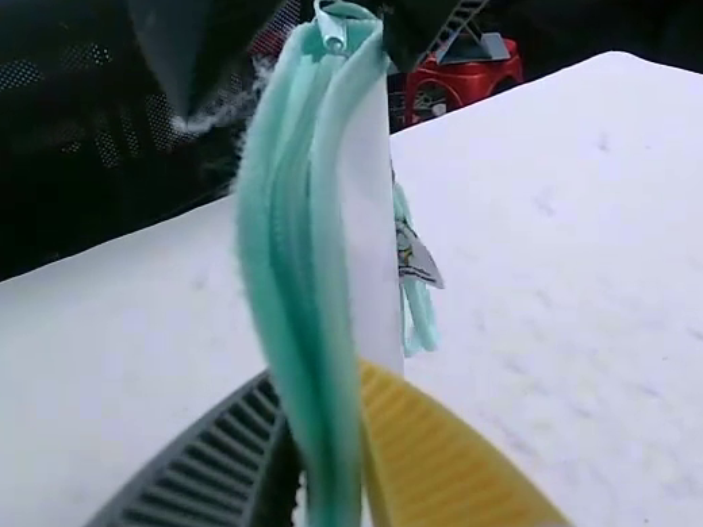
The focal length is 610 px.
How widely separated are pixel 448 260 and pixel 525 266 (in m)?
0.05

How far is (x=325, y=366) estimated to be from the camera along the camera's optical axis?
114 mm

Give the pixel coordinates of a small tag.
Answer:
(415, 260)

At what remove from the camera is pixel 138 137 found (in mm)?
586

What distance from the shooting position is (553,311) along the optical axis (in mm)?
378

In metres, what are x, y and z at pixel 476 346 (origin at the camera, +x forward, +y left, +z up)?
(0.362, -0.074, -0.049)

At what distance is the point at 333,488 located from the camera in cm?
11.1

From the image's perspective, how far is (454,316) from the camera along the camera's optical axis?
0.38 m

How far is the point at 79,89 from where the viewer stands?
519mm

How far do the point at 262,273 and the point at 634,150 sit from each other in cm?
50.0

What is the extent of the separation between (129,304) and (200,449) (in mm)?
352

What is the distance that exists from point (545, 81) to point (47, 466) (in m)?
0.60

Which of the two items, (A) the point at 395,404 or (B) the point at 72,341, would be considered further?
(B) the point at 72,341

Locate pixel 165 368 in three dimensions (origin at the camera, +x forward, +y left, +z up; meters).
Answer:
(0.376, 0.113, -0.064)

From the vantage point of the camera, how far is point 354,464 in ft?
0.36

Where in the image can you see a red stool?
(463, 70)

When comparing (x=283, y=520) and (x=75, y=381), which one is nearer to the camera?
(x=283, y=520)

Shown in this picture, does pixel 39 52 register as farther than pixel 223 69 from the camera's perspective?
Yes

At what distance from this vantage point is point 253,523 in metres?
0.09

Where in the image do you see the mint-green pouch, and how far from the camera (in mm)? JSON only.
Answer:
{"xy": [314, 273], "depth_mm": 115}
